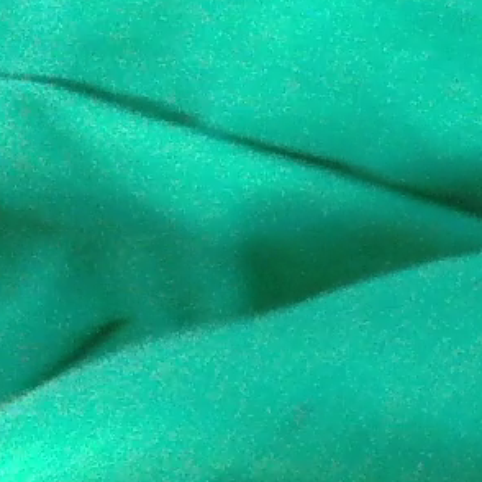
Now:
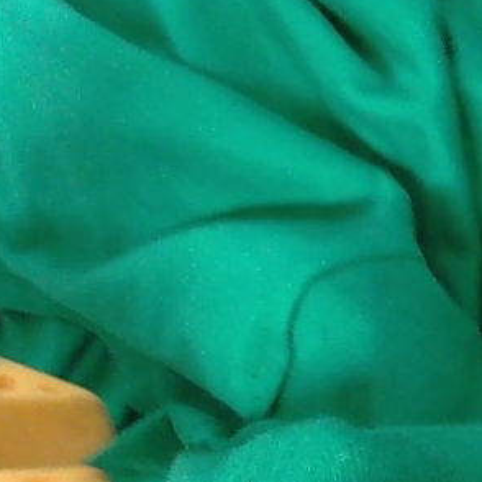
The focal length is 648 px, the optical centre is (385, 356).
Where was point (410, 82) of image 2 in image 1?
out of view
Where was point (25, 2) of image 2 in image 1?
out of view
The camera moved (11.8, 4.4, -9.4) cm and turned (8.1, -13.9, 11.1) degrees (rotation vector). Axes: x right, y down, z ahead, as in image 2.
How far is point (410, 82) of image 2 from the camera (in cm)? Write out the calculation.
Match in image 1: out of view, so can't triangulate
Estimated depth ≈ 17.7 cm
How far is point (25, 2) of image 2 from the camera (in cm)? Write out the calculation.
Match in image 1: out of view, so can't triangulate
Estimated depth ≈ 23.5 cm
